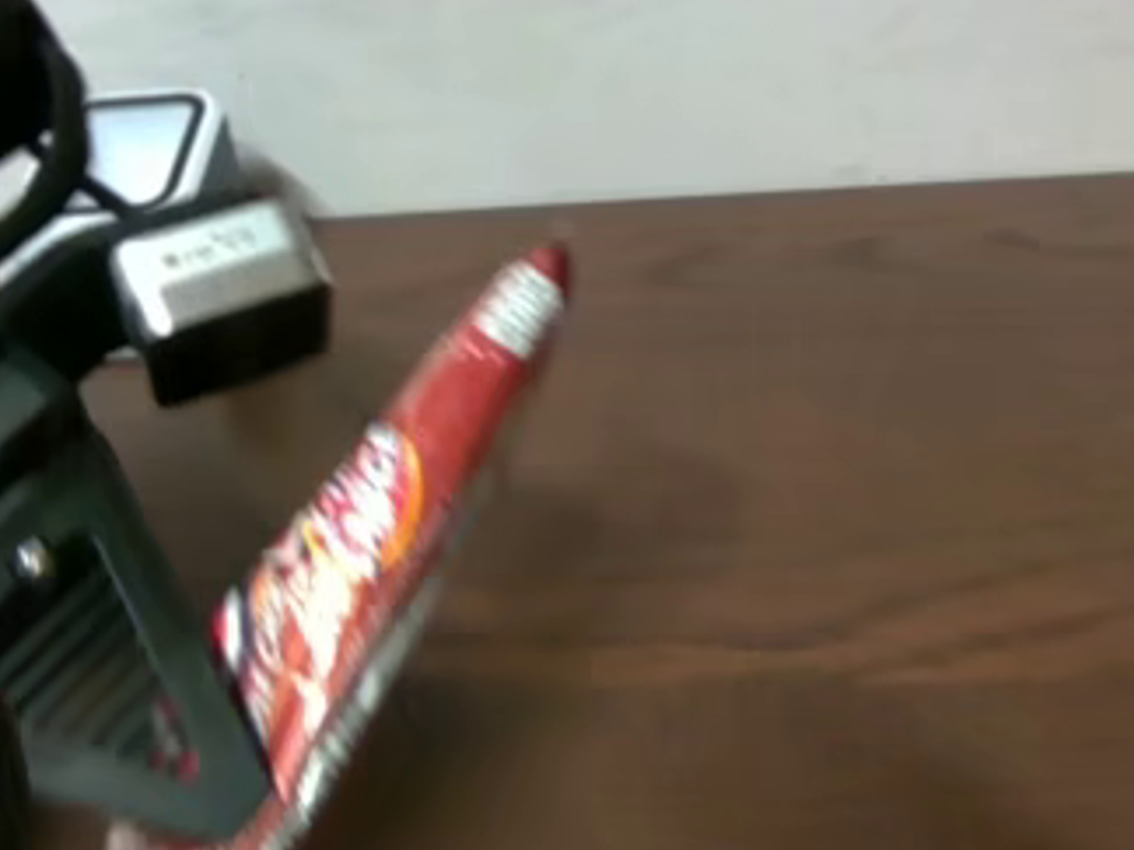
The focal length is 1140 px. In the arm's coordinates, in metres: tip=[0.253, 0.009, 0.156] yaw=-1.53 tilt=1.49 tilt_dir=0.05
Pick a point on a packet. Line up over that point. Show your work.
Packet: pixel (351, 596)
Where the gripper would land: below the picture
Gap right in the picture ≈ -0.052 m
Gap up in the picture ≈ 0.103 m
Picture right, in the arm's axes = (cos(yaw), sin(yaw)) = (cos(-1.53), sin(-1.53)) = (0.041, -0.999)
Picture up, in the arm's axes = (-sin(yaw), cos(yaw)) = (0.999, 0.041)
Move = gap right × picture right + gap up × picture up = -0.052 × (0.041, -0.999) + 0.103 × (0.999, 0.041) = (0.101, 0.056) m
New position = tip + move = (0.253, 0.009) + (0.101, 0.056) = (0.354, 0.065) m
Distance to move = √(0.101² + 0.056²) = 0.115 m
Lined up before moving (within 0.02 m)? 0.115 ≥ 0.02, so no
